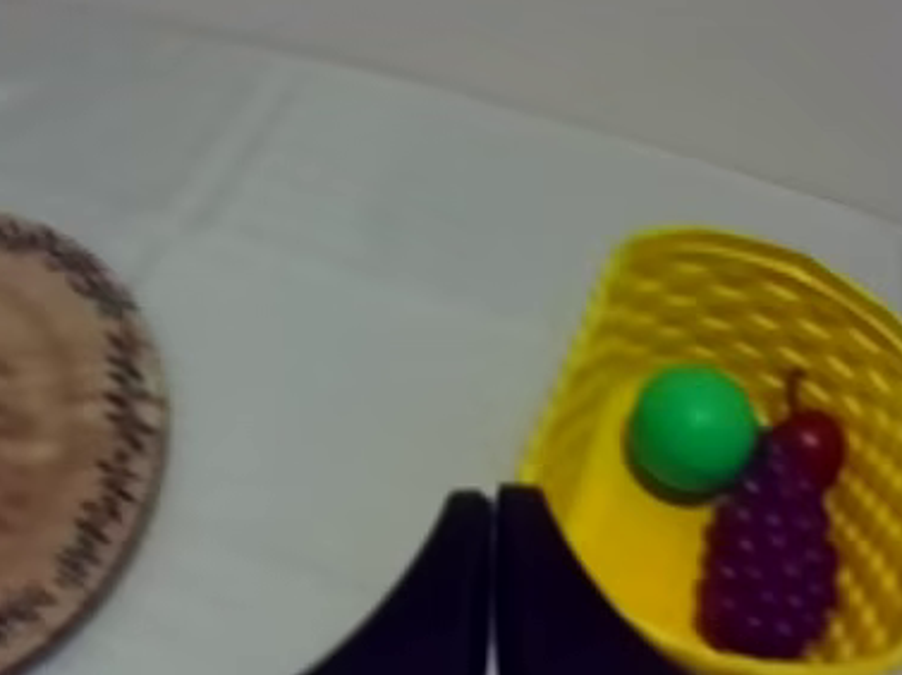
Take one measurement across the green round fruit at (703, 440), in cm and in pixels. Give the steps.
Actual size ≈ 6.3 cm
Edges: (634, 405), (747, 462)
Size in pixels = √((747 - 634)² + (462 - 405)²) = 127 px
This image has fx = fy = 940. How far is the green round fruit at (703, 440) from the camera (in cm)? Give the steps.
Depth = focal length · actual size / size in pixels = 940 · 6.3 / 127 = 46.6 cm
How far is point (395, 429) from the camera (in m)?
0.473
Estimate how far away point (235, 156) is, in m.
0.582
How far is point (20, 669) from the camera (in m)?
0.349
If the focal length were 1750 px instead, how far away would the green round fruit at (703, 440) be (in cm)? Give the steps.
Depth = focal length · actual size / size in pixels = 1750 · 6.3 / 127 = 86.8 cm
